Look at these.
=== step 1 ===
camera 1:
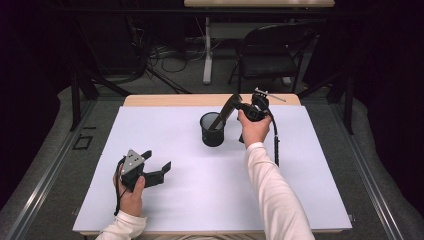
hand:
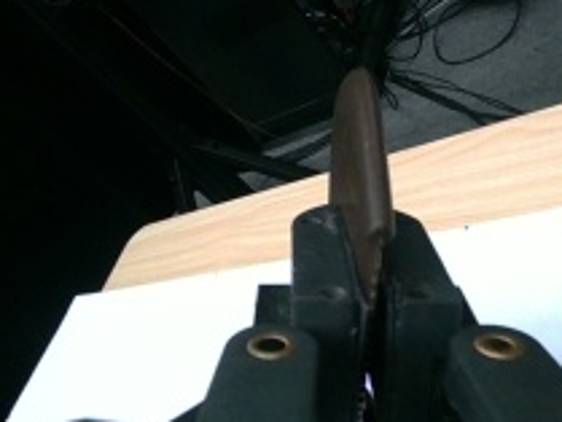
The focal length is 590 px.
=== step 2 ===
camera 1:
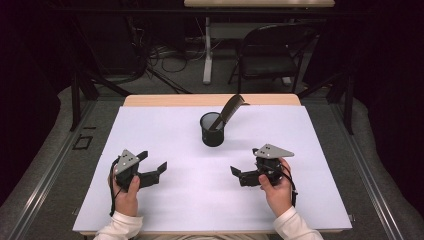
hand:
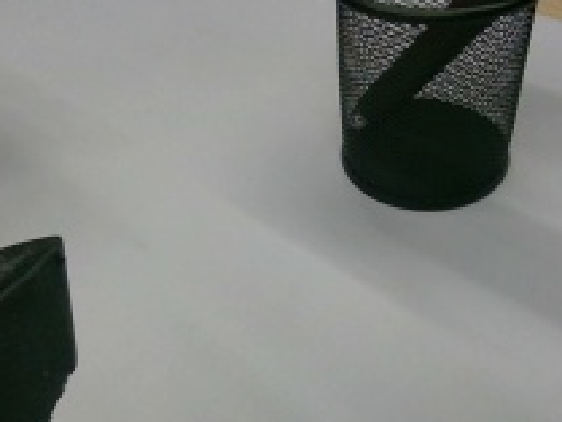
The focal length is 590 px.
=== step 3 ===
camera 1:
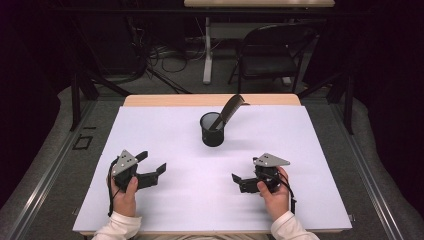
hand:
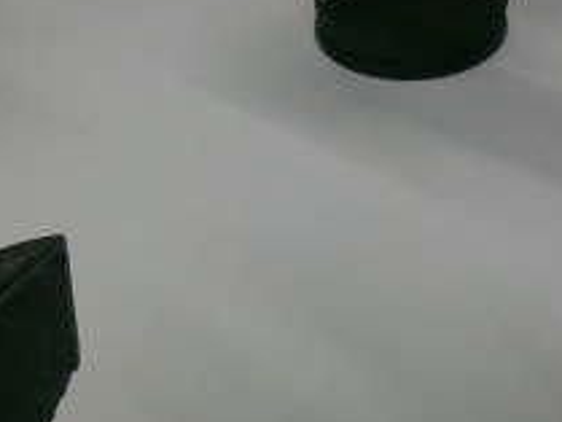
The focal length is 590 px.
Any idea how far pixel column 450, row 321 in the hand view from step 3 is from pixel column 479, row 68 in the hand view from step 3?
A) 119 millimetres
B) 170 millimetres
A) 119 millimetres
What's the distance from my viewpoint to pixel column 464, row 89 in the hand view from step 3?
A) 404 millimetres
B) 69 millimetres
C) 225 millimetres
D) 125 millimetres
C) 225 millimetres
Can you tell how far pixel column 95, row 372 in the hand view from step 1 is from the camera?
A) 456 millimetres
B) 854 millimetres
A) 456 millimetres
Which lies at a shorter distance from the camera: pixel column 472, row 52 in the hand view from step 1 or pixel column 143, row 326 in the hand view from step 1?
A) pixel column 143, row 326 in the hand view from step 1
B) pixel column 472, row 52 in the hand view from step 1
A) pixel column 143, row 326 in the hand view from step 1
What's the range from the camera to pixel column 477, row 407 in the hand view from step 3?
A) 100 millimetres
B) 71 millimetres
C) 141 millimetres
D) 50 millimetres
C) 141 millimetres
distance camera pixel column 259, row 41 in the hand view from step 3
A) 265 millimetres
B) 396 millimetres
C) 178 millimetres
A) 265 millimetres
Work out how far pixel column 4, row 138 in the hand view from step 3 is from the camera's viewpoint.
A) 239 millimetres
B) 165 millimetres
A) 239 millimetres
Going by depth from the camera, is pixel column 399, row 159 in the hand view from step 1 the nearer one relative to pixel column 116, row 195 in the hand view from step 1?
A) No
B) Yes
B) Yes
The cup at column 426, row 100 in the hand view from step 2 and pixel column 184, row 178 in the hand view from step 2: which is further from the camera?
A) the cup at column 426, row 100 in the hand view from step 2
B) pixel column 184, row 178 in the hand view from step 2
B) pixel column 184, row 178 in the hand view from step 2
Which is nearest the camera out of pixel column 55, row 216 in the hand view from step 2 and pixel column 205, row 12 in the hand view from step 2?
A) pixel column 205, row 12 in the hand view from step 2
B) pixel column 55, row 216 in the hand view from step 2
B) pixel column 55, row 216 in the hand view from step 2
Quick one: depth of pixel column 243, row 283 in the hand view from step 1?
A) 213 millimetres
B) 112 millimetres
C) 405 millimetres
C) 405 millimetres
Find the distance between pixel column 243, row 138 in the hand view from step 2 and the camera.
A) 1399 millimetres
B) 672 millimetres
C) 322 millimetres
C) 322 millimetres
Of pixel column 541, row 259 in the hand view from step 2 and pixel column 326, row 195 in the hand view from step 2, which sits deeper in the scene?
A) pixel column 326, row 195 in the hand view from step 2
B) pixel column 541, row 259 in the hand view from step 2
A) pixel column 326, row 195 in the hand view from step 2
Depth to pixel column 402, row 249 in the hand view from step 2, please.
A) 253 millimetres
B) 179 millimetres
A) 253 millimetres
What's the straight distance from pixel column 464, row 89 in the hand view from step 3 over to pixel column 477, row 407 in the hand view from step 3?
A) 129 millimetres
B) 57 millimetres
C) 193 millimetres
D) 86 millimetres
A) 129 millimetres
